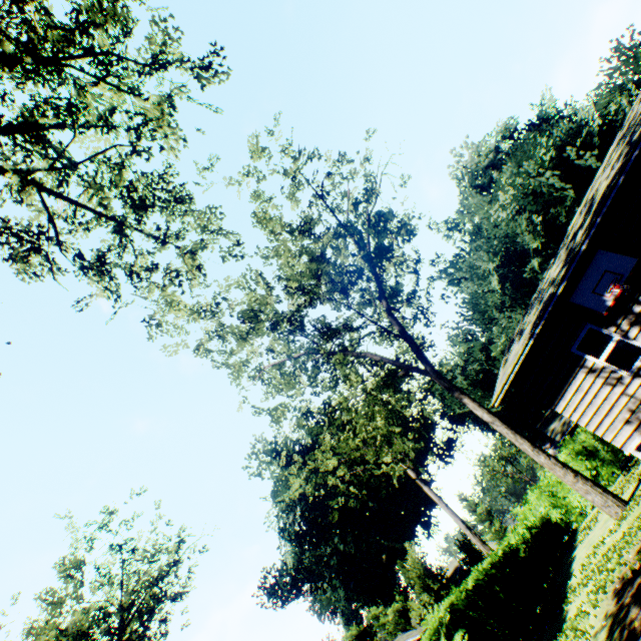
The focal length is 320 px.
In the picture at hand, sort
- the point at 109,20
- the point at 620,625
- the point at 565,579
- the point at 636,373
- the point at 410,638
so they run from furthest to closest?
the point at 410,638 > the point at 565,579 > the point at 109,20 > the point at 636,373 > the point at 620,625

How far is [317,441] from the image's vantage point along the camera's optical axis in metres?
45.4

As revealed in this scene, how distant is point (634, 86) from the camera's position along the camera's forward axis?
1115 inches

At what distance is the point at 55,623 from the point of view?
2464 centimetres

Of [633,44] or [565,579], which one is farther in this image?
[633,44]

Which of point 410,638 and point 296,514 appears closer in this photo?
point 296,514

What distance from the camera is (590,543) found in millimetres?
13492

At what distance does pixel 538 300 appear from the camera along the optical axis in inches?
497

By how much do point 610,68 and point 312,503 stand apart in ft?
168

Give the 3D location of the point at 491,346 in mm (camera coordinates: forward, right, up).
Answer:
(51281, 27323, -4086)

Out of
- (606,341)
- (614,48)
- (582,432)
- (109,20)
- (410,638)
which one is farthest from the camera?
(410,638)

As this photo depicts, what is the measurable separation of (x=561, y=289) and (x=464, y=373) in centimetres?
5034

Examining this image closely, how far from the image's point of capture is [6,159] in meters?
9.84

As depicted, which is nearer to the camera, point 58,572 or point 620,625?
point 620,625

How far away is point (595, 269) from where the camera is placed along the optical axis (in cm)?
967

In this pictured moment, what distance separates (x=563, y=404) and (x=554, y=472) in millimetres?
4588

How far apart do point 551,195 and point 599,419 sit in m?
25.7

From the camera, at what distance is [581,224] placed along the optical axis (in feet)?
35.7

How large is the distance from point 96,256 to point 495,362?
172ft

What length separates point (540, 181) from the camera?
87.3 ft

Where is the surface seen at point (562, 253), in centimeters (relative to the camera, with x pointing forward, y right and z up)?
(1227, 926, 255)

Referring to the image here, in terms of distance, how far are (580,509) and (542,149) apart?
28.5 m

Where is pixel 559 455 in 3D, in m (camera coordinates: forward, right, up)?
(22.47, 16.75, -9.44)
